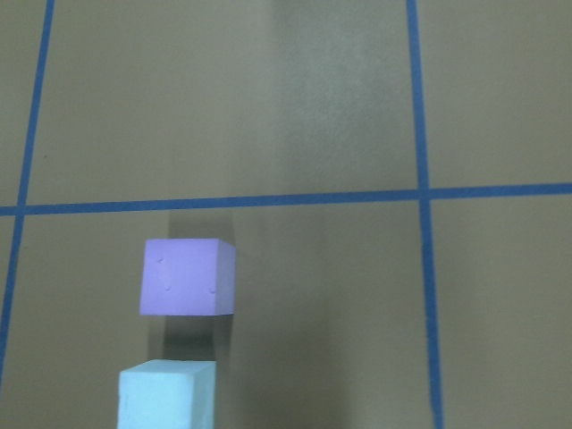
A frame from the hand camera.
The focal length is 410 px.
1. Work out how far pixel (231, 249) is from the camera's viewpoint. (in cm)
36.9 cm
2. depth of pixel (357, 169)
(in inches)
15.0 in
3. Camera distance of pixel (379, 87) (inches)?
15.5 in
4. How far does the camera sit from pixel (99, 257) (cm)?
39.9 cm
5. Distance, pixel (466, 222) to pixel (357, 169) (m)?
0.106 m
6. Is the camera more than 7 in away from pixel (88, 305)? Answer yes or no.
yes
